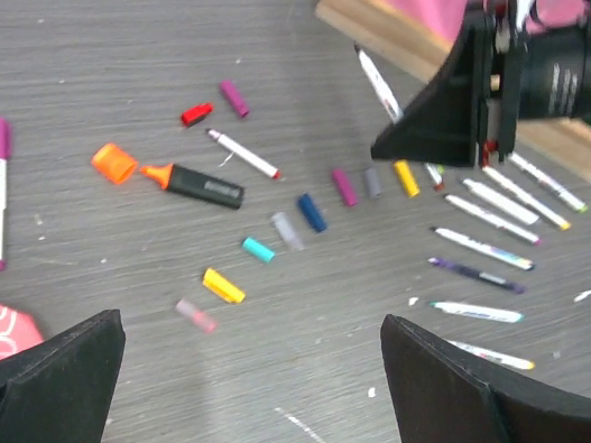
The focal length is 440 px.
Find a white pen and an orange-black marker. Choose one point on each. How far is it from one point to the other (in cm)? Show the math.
White pen: pixel (224, 140), depth ≈ 44.4 cm
Orange-black marker: pixel (174, 178), depth ≈ 40.8 cm
Gap across the image ≈ 6.4 cm
Depth gap = 44.4 - 40.8 = 3.6 cm
Straight-line distance = sqrt(gap across the image^2 + depth gap^2) = sqrt(6.4^2 + 3.6^2) = 7.3 cm
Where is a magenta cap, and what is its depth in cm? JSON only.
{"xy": [0, 123], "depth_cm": 38.6}
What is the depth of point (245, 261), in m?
0.421
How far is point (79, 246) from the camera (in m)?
0.386
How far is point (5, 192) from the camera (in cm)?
38.0
